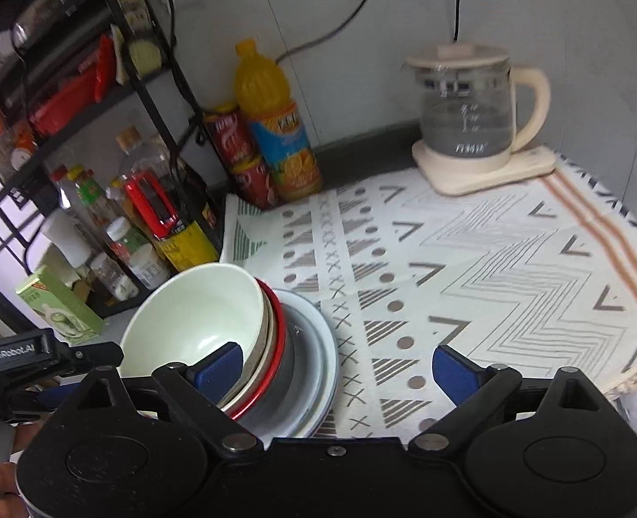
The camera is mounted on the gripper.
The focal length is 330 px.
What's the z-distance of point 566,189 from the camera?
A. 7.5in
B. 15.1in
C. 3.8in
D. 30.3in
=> B
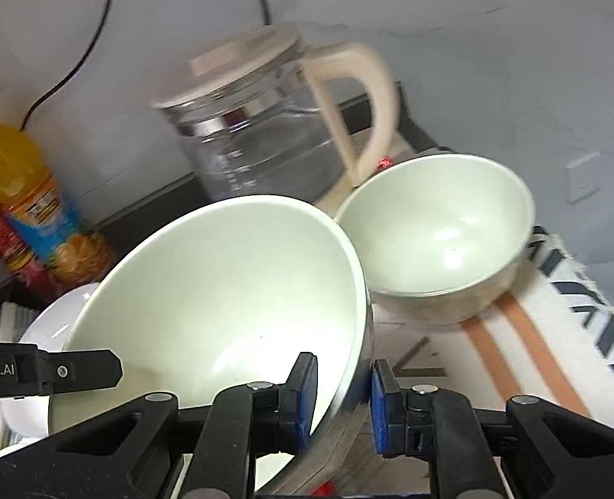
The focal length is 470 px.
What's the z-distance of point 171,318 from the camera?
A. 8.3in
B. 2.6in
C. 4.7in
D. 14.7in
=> A
